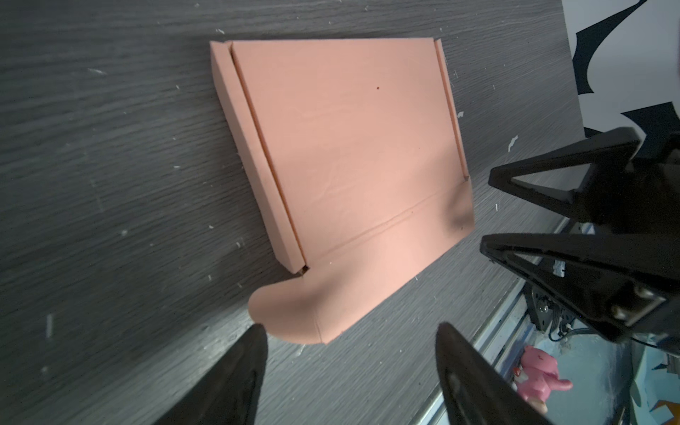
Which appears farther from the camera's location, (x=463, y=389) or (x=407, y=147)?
(x=407, y=147)

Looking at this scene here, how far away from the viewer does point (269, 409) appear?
0.477 feet

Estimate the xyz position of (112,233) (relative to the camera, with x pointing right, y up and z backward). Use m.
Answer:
(-0.110, -0.014, -0.111)

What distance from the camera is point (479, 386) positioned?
65 mm

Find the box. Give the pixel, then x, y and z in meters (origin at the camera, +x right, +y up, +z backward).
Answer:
(350, 165), at (0.001, 0.019, -0.130)

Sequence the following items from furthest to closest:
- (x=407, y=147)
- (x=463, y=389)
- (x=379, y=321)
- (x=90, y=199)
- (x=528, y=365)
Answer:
(x=528, y=365) → (x=379, y=321) → (x=407, y=147) → (x=90, y=199) → (x=463, y=389)

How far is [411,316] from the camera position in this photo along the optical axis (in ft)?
0.684

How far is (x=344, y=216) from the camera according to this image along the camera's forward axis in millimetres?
127

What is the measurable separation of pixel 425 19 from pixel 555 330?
418mm

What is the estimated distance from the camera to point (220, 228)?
134 millimetres

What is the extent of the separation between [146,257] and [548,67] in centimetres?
54.1

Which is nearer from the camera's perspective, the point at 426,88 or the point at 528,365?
the point at 426,88

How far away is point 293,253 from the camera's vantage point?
0.371 ft

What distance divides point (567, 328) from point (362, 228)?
16.91 inches

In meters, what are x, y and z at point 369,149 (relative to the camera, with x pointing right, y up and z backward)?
(0.012, 0.029, -0.137)

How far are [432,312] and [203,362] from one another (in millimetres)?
184

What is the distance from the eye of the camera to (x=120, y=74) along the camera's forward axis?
4.47 inches

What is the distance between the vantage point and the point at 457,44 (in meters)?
0.254
